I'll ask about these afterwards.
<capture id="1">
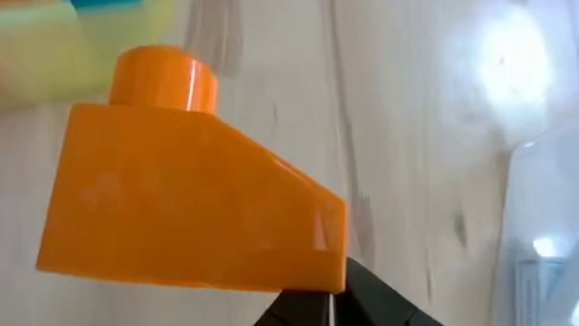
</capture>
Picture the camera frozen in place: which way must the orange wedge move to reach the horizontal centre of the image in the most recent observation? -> Right.
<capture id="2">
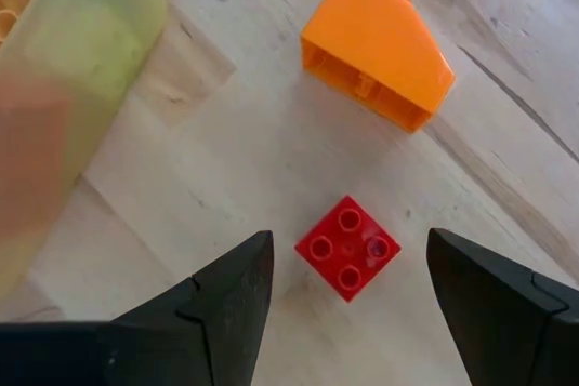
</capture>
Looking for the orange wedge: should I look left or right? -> Right.
